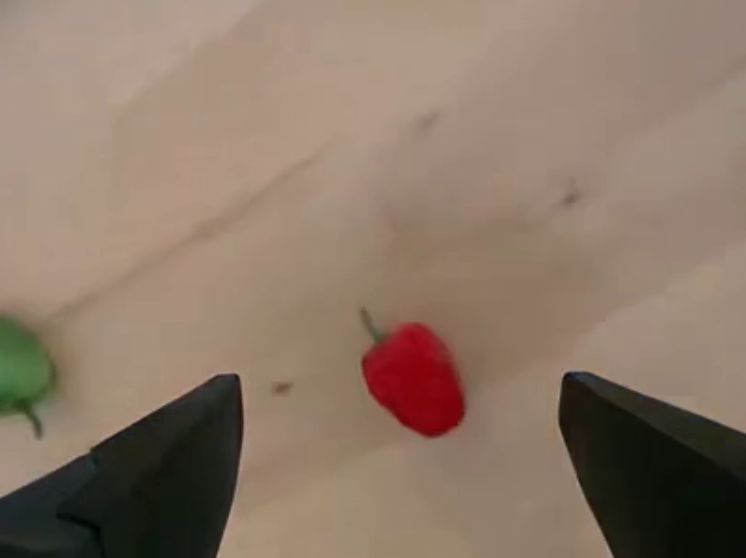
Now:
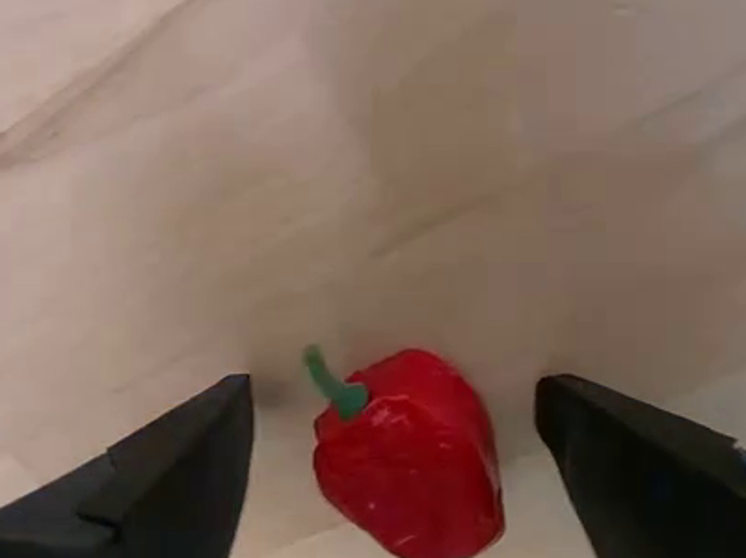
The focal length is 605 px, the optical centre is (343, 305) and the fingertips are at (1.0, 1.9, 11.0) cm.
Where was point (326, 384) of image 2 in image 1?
[372, 331]
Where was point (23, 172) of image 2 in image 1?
[210, 240]
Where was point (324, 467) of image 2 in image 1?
[368, 368]
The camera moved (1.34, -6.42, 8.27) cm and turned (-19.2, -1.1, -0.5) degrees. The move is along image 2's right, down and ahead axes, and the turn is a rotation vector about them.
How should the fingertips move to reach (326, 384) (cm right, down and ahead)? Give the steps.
Match in image 1: (372, 331)
Lens distortion: small
With the camera's turn undone = (372, 331) rotated by (19.2, 1.1, 0.5) degrees = (386, 123)
Shift in y = 123 - 384 = -261 px
Pixels from centre = 123 - 305 = -182 px
Depth = (focal length * move down - pixels from centre * move ahead) / shift = (605 * (-6.42) - (-182) * 8.27) / (-261) = (-3884.1 - (-1505.14)) / (-261) = -2378.96 / (-261) = 9.1 cm
Right of the camera = (x - centre x) * depth / focal length = (326 - 343) * 9.1 / 605 = -0.3 cm
Down from the camera = (y - centre y) * depth / focal length = (384 - 305) * 9.1 / 605 = 1.2 cm
From the fingertips = (right, down, depth) - fingertips = (-0.3, 1.2, 9.1) - (1.0, 1.9, 11.0) = (-1.3, -0.7, -1.9) cm
Is that point where the fingertips would close? maybe
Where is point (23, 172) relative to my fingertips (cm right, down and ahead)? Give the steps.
Match in image 1: (210, 240)
Lens distortion: small
With the camera's turn undone = (210, 240) rotated by (19.2, 1.1, 0.5) degrees = (211, 18)
Shift in x = 211 - 23 = 188 px
Pixels from centre = 211 - 343 = -132 px
Depth = (focal length * move right - pixels from centre * move ahead) / shift = (605 * 1.34 - (-132) * 8.27) / 188 = (810.7 - (-1091.64)) / 188 = 1902.34 / 188 = 10.1 cm
Right of the camera = (x - centre x) * depth / focal length = (23 - 343) * 10.1 / 605 = -5.3 cm
Down from the camera = (y - centre y) * depth / focal length = (172 - 305) * 10.1 / 605 = -2.2 cm
From the fingertips = (right, down, depth) - fingertips = (-5.3, -2.2, 10.1) - (1.0, 1.9, 11.0) = (-6.3, -4.1, -0.9) cm
Is that point where the fingertips would close? no
